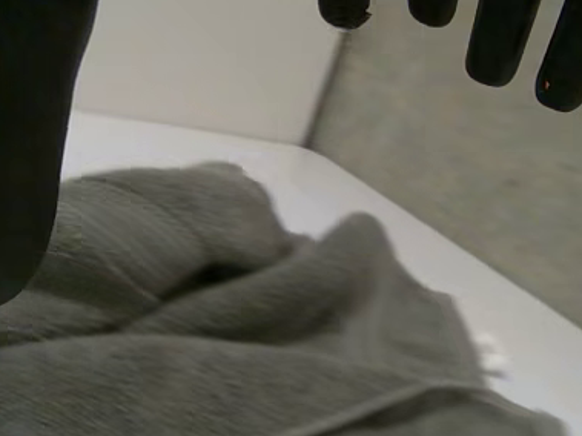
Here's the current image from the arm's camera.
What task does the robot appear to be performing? The robot appears to be reaching for or handling a piece of fabric, though the exact goal is not clear.
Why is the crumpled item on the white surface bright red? The crumpled item is not bright red; it is a dull grey.
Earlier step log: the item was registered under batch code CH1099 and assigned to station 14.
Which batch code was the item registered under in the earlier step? Batch code CH1099
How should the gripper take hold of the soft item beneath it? It should pinch a raised fold gently and lift slowly so that the material does not slip or snag.
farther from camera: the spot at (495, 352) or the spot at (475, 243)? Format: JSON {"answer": "spot at (475, 243)"}
